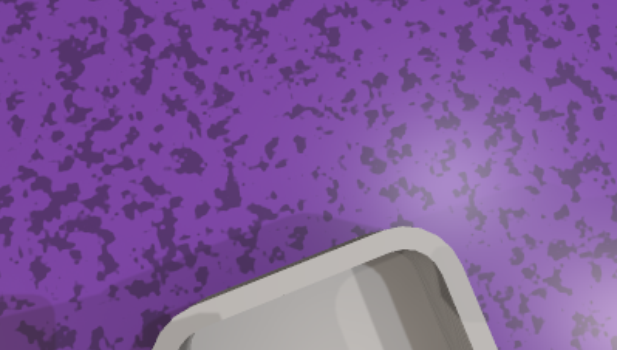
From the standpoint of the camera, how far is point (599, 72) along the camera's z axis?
0.647ft

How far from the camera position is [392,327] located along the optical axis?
0.568 ft

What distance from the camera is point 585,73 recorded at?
0.20 metres

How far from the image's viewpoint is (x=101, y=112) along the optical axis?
0.18m

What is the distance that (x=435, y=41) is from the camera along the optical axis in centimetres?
19.5

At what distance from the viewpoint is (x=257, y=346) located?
16.9 cm

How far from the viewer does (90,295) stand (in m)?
0.17

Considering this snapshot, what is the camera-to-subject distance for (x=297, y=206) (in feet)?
0.59
